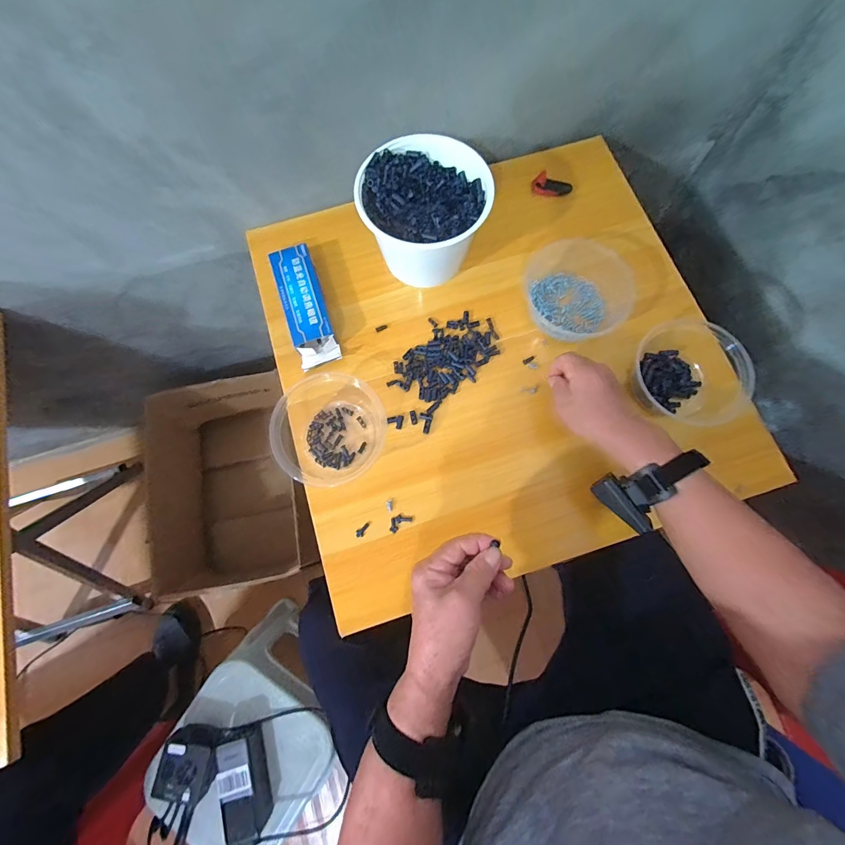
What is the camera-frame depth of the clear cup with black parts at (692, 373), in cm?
47.8
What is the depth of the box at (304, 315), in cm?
52.9
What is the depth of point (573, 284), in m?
0.48
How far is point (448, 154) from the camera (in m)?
0.45
